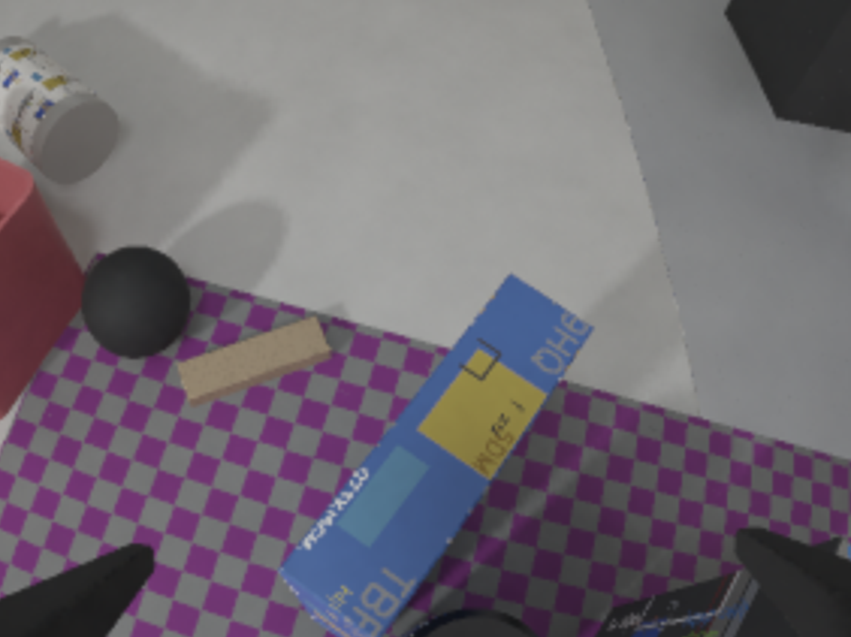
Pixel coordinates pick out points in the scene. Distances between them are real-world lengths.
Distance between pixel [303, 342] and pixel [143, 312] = 97 mm
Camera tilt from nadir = 29°
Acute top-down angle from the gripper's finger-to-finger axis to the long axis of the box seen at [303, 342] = 23°
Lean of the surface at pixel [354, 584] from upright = 90°
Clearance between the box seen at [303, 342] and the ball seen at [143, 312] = 11 mm
